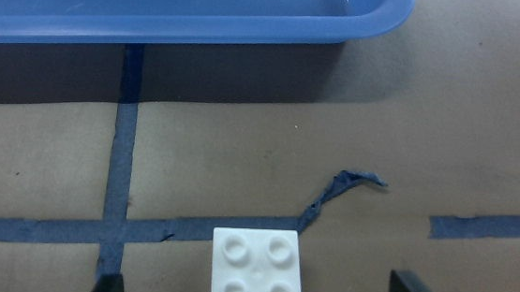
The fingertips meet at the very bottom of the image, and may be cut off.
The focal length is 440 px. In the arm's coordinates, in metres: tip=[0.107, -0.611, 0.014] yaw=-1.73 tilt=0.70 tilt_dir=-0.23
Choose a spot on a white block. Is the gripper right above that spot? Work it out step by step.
White block: pixel (256, 284)
Going straight down, the gripper lands at: (254, 284)
Gap right in the picture ~ -0.001 m
Gap up in the picture ~ -0.002 m
Picture right, in the arm's axes = (cos(yaw), sin(yaw)) = (cos(-1.73), sin(-1.73)) = (-0.159, -0.987)
Picture up, in the arm's axes = (-sin(yaw), cos(yaw)) = (0.987, -0.159)
Move = gap right * picture right + gap up * picture up = -0.001 * (-0.159, -0.987) + (-0.002) * (0.987, -0.159) = (-0.002, 0.001) m
Goal = tip + move = (0.107, -0.611) + (-0.002, 0.001) = (0.105, -0.610) m
Distance to move = sqrt((-0.002)**2 + 0.001**2) = 0.002 m
Lined up (within 0.02 m)? 0.002 < 0.02, so yes
